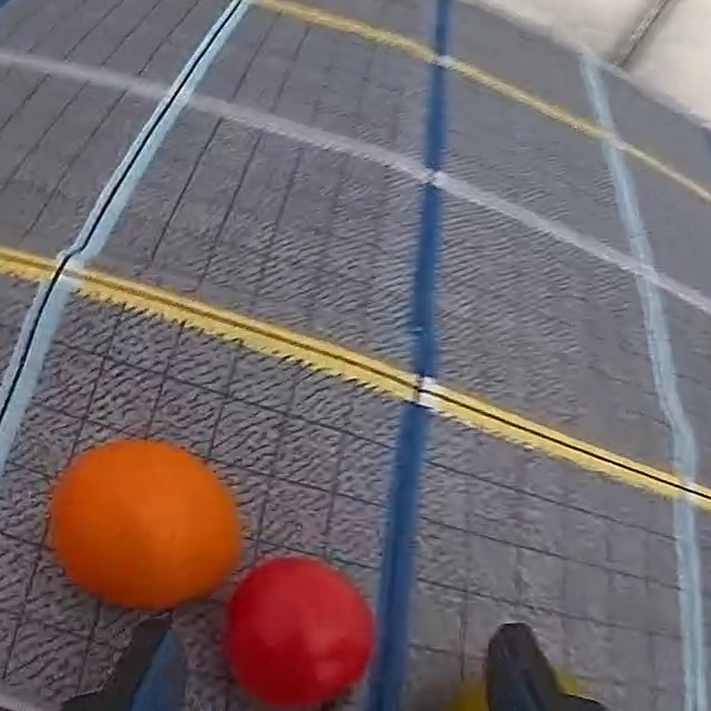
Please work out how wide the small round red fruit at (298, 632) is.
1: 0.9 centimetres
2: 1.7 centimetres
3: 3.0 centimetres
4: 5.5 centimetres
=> 3
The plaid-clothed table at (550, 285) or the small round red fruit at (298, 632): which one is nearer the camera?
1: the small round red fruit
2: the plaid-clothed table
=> 1
